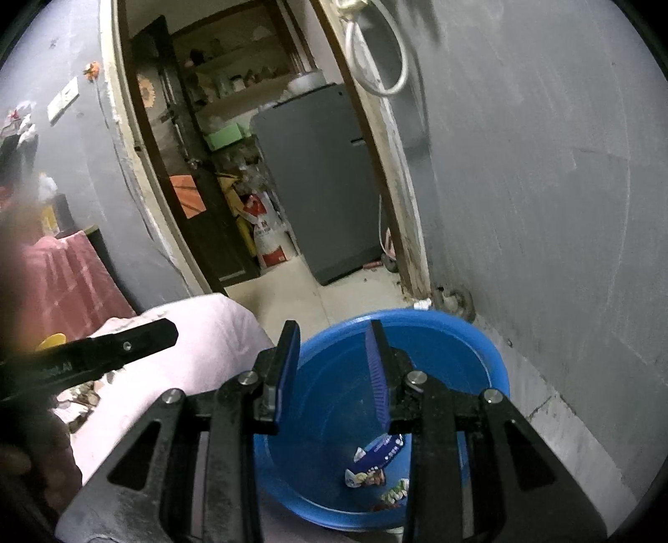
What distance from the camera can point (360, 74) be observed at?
481 mm

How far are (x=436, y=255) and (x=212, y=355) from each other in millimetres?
801

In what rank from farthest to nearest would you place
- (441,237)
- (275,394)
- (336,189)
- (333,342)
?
(336,189) → (441,237) → (333,342) → (275,394)

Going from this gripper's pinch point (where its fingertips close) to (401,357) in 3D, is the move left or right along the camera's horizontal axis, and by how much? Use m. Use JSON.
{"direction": "right", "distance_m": 0.027}

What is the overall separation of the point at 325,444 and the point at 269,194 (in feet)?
5.00

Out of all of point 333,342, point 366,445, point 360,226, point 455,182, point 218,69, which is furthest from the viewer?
point 218,69

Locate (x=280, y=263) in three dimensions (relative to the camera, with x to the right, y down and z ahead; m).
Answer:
(-0.323, -0.012, 1.678)

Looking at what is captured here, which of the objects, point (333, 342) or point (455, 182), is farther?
point (455, 182)

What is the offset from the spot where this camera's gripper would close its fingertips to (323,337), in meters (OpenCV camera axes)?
(-0.009, 0.062, 0.214)

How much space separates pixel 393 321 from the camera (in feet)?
1.07

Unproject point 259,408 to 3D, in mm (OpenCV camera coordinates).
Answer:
(-22, 45, 69)

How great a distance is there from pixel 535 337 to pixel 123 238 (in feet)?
3.99

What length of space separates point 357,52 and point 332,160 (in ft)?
1.66

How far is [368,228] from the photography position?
118.1 centimetres

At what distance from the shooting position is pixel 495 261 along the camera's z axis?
0.59 m

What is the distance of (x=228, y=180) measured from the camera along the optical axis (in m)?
1.46

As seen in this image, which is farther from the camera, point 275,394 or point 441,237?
point 441,237

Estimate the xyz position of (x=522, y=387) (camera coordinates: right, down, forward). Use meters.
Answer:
(0.526, 0.331, 0.489)

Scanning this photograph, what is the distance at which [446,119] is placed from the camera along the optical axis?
541mm

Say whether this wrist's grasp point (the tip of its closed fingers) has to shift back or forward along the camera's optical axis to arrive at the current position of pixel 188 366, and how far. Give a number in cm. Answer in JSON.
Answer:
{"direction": "forward", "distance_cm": 8.8}

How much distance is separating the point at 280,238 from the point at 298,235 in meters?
0.57

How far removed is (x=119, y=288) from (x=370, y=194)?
1.08 metres

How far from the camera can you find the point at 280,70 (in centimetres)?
150.0

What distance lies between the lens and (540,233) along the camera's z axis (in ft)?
1.30

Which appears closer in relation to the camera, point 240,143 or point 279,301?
point 279,301

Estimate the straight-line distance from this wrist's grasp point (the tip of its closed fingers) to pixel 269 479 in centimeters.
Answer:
16.9

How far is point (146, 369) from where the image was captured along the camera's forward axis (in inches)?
8.42
